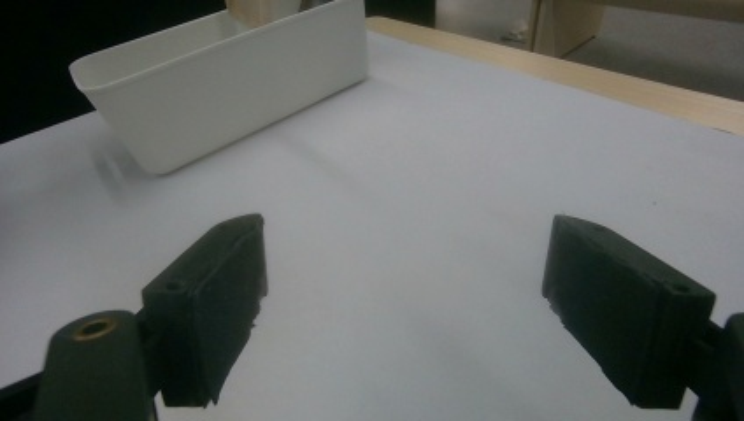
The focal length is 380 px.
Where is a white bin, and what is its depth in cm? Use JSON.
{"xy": [228, 83], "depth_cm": 34.6}
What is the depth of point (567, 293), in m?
0.090
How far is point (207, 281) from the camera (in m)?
0.067
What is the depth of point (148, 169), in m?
0.346
